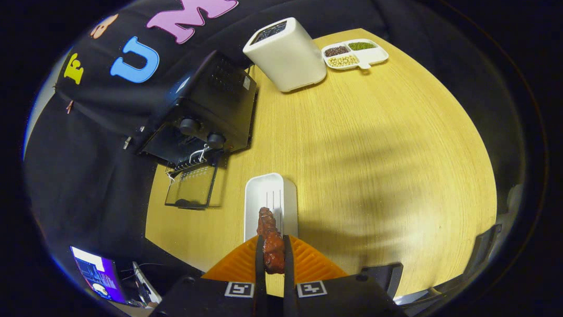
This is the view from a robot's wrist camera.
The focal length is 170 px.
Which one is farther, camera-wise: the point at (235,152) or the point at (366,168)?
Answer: The point at (235,152)
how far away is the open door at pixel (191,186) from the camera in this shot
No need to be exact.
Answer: 44 cm
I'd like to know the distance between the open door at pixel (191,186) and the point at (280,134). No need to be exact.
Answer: 31 cm
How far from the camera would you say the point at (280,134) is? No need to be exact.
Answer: 34 cm
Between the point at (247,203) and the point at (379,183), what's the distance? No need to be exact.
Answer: 20 cm
